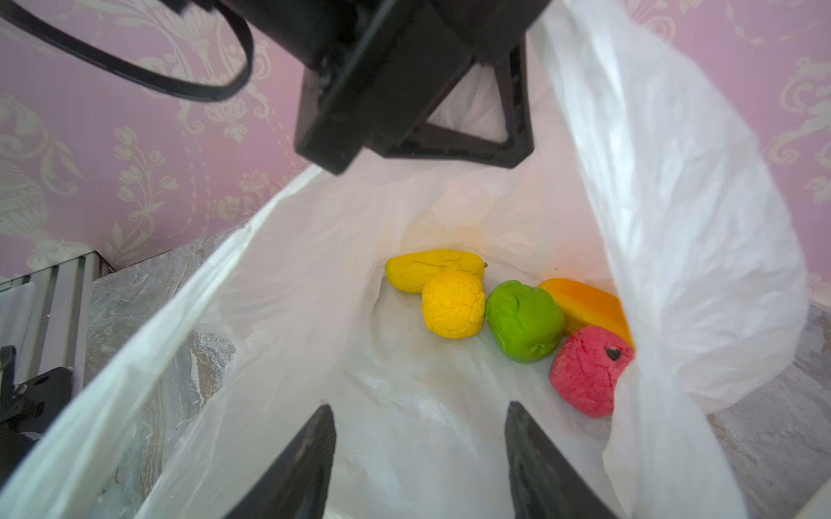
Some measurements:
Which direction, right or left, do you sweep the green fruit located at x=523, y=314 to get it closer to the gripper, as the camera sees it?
Left.

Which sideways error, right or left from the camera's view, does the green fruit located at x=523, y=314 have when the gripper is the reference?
Right.

